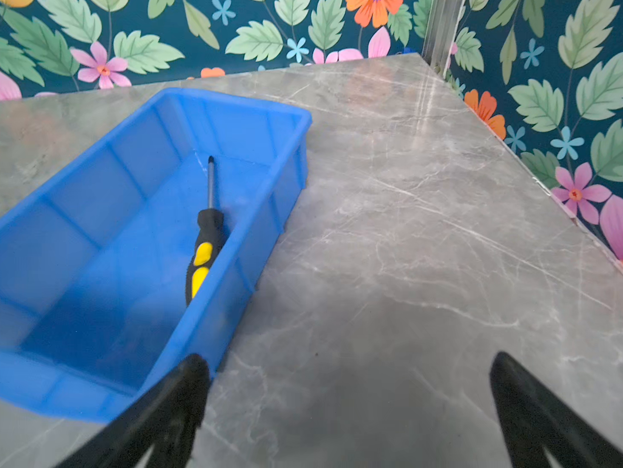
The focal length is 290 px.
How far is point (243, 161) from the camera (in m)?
0.270
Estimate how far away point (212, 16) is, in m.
0.361
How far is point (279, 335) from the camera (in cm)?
17.7
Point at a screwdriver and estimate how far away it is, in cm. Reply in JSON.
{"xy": [209, 218], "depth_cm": 20.5}
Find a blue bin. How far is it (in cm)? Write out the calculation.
Pixel: (56, 320)
Opposite edges: (61, 170), (216, 367)
Size in pixels = √((216 - 61)² + (367 - 170)²) = 251 px
True size ≈ 14.9 cm
Distance = focal length × true size / size in pixels = 290 × 14.9 / 251 = 17.2 cm
